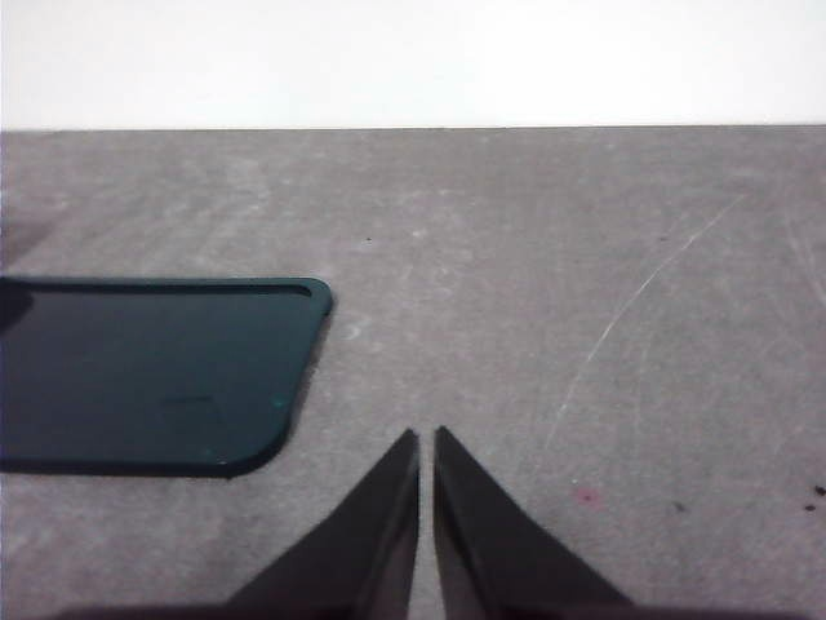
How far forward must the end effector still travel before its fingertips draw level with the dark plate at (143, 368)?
About 0.188 m

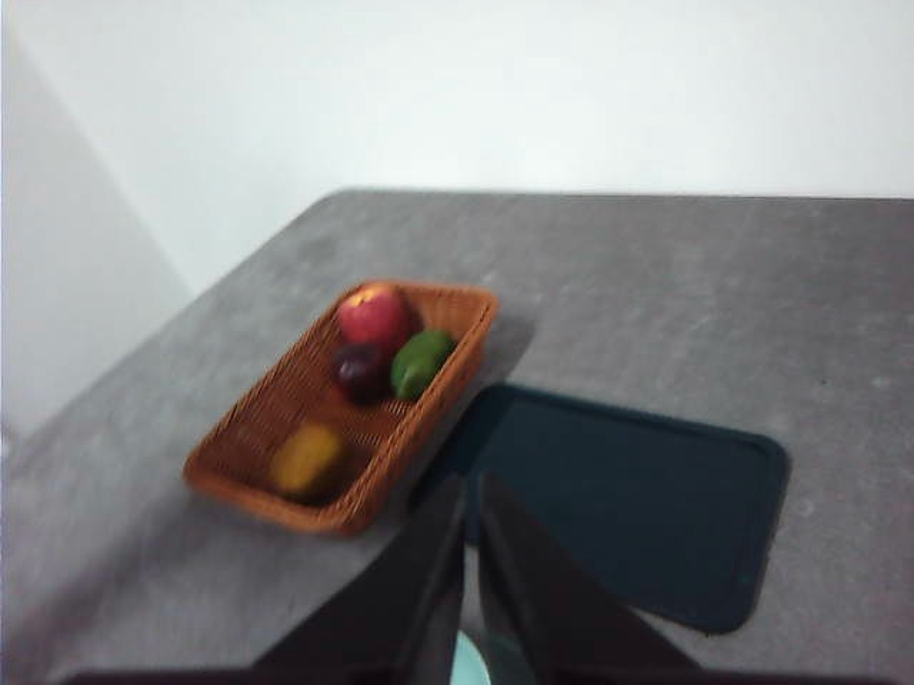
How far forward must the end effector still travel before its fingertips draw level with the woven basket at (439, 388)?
About 0.394 m

